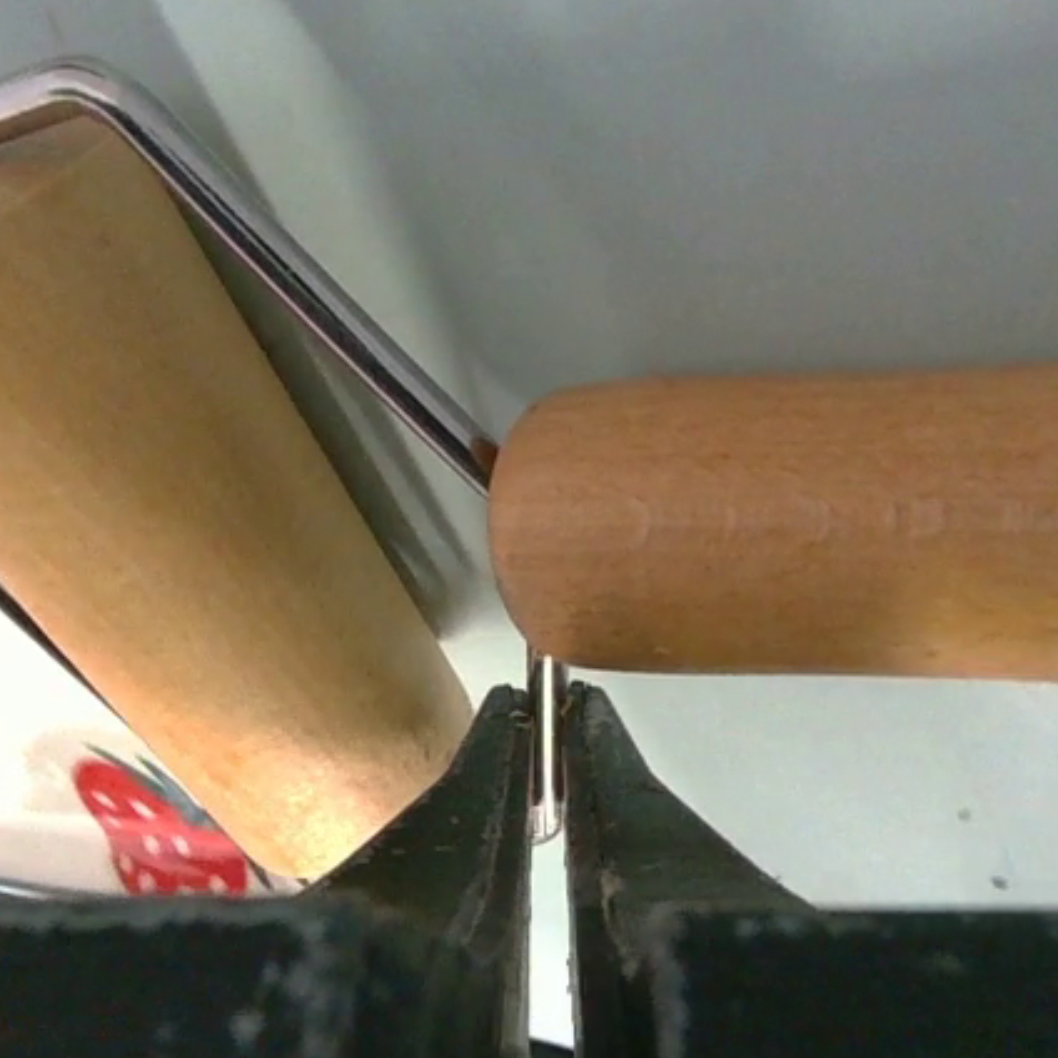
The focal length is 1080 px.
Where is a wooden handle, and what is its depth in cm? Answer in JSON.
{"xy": [6, 315], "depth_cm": 10.1}
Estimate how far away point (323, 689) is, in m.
0.14
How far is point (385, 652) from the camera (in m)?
0.14
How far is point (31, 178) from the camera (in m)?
0.10
